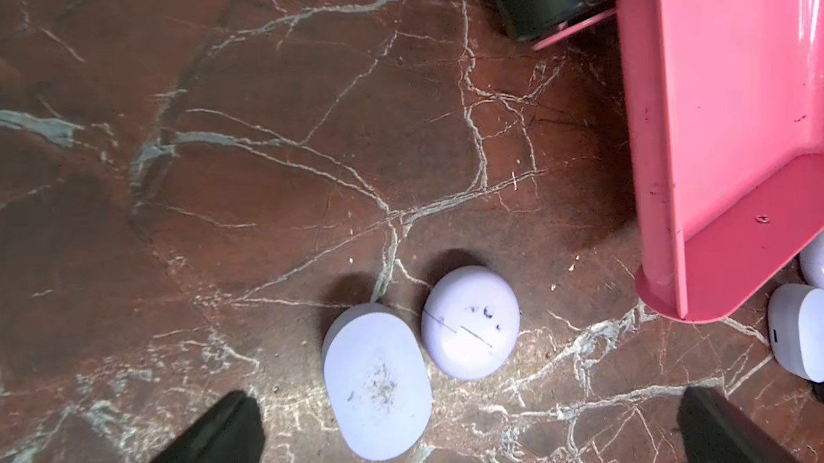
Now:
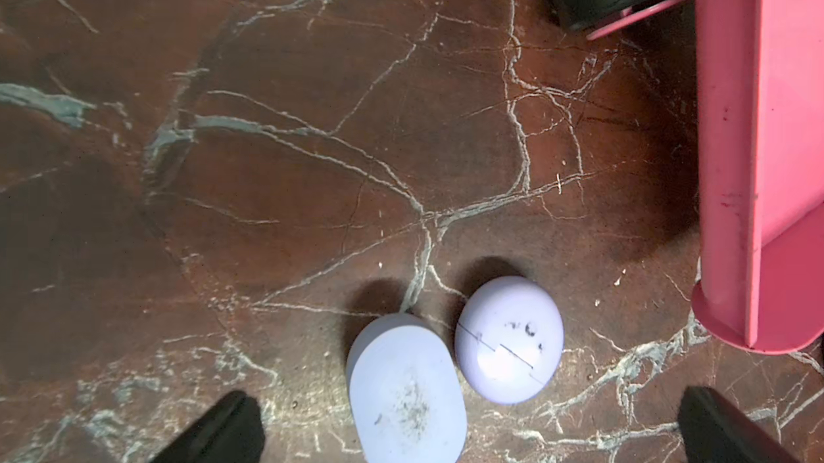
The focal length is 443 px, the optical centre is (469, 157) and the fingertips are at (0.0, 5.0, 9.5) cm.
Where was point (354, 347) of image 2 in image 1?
[328, 335]
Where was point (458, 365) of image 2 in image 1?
[424, 348]
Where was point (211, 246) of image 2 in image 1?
[194, 249]
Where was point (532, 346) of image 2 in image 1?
[490, 327]
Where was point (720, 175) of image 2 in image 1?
[646, 167]
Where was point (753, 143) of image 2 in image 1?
[668, 139]
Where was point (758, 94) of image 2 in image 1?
[667, 97]
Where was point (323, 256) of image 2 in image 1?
[298, 254]
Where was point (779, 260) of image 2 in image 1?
[711, 241]
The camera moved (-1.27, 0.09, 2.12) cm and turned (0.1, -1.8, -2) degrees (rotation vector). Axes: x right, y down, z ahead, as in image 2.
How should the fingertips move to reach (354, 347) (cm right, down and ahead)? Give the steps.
Match in image 1: (328, 335)
Lens distortion: small
Without the rotation = (328, 335) rotated by (-0.1, 1.8, 2) degrees = (337, 329)
Parallax in y = 329 - 347 = -18 px
Pixels from centre = 329 - 157 = 172 px
Depth = (focal length * move down - pixels from centre * move ahead) / parallax = (443 * 0.09 - 172 * 2.12) / (-18) = (39.87 - 364.64) / (-18) = -324.77 / (-18) = 18.0 cm
Right of the camera: about -4.7 cm
Down from the camera: about 7.3 cm
From the fingertips = (right, down, depth) - fingertips = (-4.7, 7.3, 18.0) - (0.0, 5.0, 9.5) = (-4.7, 2.3, 8.5) cm
If I closed now, would that point be between the fingertips? no
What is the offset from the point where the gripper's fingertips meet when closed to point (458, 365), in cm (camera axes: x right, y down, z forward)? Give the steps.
Match in image 1: (424, 348)
Lens distortion: small
Without the rotation = (424, 348) rotated by (-0.1, 1.8, 2) degrees = (431, 347)
Parallax in x = 431 - 458 = -27 px
Pixels from centre = 431 - 469 = -38 px
Depth = (focal length * move right - pixels from centre * move ahead) / parallax = (443 * (-1.27) - (-38) * 2.12) / (-27) = (-562.61 - (-80.56)) / (-27) = -482.05 / (-27) = 17.9 cm
Right of the camera: about -0.5 cm
Down from the camera: about 7.9 cm
From the fingertips = (right, down, depth) - fingertips = (-0.5, 7.9, 17.9) - (0.0, 5.0, 9.5) = (-0.5, 2.9, 8.4) cm
If I closed now, would that point be between the fingertips? no
